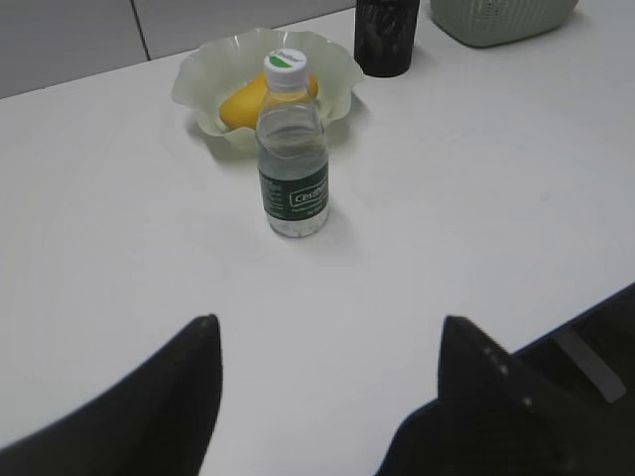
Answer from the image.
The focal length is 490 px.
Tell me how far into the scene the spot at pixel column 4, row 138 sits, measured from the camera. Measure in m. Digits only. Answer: 0.563
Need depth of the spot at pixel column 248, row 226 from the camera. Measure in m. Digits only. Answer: 0.467
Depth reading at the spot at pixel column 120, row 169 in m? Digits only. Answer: 0.525
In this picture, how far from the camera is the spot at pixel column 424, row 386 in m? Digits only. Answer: 0.359
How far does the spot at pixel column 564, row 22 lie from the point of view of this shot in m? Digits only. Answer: 0.704
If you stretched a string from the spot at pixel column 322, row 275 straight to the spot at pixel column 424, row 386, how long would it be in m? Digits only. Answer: 0.124
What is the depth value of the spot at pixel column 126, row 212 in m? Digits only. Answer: 0.481
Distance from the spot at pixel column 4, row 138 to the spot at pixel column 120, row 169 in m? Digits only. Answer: 0.157
